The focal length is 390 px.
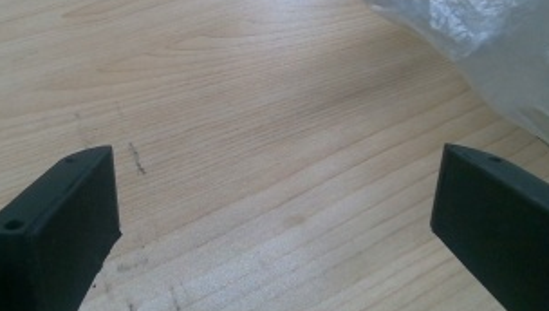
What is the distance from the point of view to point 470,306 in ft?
0.521

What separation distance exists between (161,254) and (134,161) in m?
0.047

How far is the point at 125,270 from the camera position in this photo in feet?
0.498

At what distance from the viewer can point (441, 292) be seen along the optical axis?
161 mm

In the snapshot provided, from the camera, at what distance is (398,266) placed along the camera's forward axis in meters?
0.164

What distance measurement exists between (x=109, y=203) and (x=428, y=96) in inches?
6.96

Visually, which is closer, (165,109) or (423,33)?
(423,33)

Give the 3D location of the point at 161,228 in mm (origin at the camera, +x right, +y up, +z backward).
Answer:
(-48, -31, -162)

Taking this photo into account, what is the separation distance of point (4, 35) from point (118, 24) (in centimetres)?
6.6

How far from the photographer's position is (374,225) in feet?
0.568

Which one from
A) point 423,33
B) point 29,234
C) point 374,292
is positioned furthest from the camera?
point 374,292

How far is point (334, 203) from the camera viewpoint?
17.6 centimetres

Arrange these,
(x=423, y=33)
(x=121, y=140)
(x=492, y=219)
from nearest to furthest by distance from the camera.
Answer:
(x=492, y=219)
(x=423, y=33)
(x=121, y=140)

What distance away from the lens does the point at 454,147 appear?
0.099m

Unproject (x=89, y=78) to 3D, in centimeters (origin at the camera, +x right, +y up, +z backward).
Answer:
(-10.0, 4.1, -20.0)

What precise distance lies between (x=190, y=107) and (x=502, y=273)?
0.495 ft

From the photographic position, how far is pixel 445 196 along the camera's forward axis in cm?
10.1

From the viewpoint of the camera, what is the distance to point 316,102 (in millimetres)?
206

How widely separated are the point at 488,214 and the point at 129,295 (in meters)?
0.124

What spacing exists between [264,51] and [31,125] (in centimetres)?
12.9

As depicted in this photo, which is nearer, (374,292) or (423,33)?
(423,33)

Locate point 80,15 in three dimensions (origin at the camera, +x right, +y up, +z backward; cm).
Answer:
(-11.9, 8.6, -22.6)

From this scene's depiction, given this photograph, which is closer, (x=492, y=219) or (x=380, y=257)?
(x=492, y=219)
